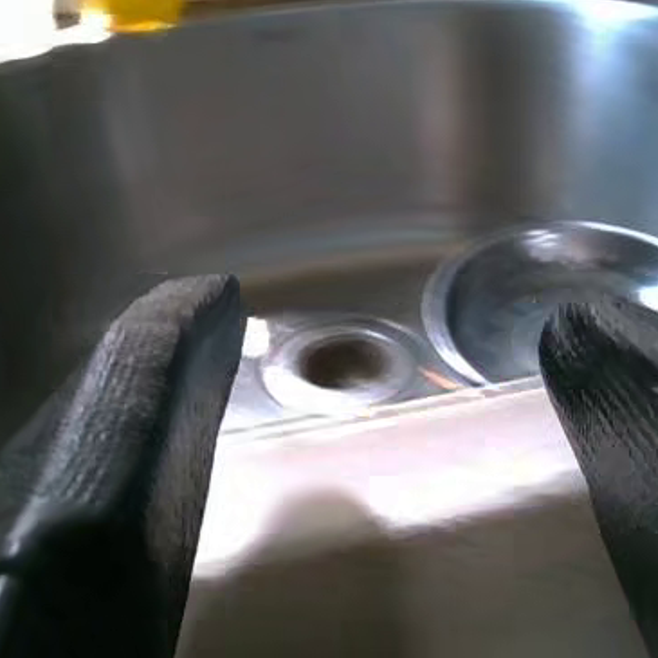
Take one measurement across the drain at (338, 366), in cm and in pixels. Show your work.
Real span ~ 10.4 cm
Edges: (261, 373), (417, 359)
Apparent span = sqrt((417 - 261)**2 + (373 - 359)**2) = 157 px
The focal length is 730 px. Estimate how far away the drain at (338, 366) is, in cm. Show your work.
Depth = focal length * real span / apparent span = 730 * 10.4 / 157 = 48.4 cm
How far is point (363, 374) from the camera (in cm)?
48.4
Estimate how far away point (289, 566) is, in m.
0.092
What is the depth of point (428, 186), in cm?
56.8
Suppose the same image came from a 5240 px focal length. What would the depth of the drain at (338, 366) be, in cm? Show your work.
Depth = focal length * real span / apparent span = 5240 * 10.4 / 157 = 347.1 cm
